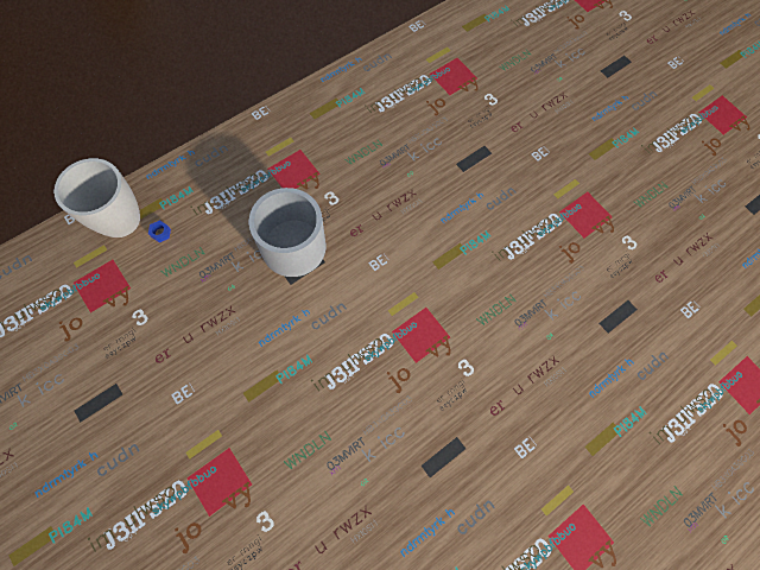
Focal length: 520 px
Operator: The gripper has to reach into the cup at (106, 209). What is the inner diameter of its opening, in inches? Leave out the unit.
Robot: 1.8
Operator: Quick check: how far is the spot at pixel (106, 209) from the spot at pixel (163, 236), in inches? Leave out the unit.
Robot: 2.3
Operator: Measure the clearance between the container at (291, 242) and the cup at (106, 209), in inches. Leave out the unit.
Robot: 4.2
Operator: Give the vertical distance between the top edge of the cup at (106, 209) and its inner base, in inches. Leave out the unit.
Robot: 2.1
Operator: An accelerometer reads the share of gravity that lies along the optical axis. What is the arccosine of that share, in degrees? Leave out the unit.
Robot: 20
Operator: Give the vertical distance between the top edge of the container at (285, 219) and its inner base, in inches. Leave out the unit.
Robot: 2.0
